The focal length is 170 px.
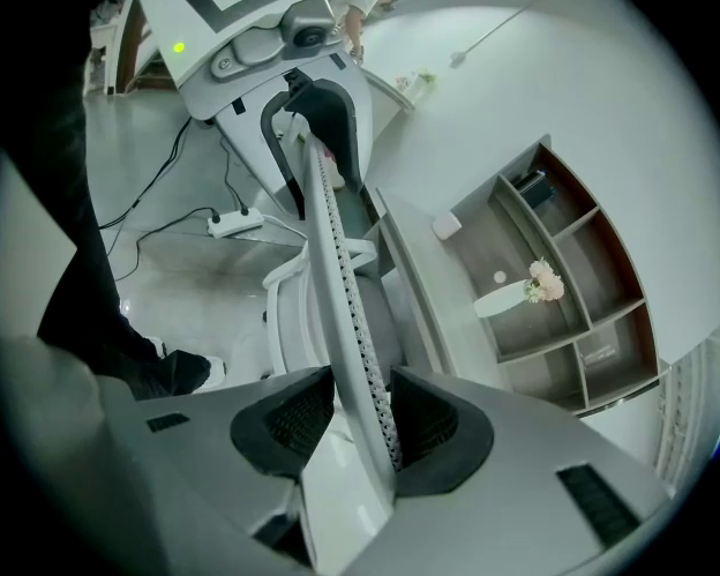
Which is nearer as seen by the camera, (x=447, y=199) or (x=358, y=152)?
(x=358, y=152)

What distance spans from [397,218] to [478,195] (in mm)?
394

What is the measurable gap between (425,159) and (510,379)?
1203 millimetres

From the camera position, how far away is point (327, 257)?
0.106 metres

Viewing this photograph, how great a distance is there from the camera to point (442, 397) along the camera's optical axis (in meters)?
0.064

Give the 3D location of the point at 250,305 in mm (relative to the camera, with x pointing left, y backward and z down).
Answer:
(519, -752, 84)

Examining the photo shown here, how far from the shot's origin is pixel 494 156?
0.562 meters

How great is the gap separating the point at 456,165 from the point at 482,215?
337 mm

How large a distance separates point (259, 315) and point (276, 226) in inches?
16.57

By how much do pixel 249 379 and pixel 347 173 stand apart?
0.821 metres

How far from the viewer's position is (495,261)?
0.608m

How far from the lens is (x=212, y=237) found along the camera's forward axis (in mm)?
537

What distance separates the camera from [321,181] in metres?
0.119

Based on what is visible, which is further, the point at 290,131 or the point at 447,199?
the point at 290,131

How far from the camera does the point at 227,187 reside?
65.5 cm

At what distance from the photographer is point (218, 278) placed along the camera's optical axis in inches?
27.68

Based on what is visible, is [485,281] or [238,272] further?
[238,272]

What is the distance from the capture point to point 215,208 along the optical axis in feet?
1.891

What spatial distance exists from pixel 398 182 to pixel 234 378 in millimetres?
1388

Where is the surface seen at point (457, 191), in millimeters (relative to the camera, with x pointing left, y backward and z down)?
(-491, -738, -489)

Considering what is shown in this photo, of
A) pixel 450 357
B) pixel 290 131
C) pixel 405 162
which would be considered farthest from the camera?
pixel 290 131

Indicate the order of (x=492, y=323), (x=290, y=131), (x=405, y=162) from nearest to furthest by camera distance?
(x=492, y=323) < (x=405, y=162) < (x=290, y=131)

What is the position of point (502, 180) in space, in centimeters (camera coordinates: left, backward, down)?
(-51.9, -46.3, -39.2)
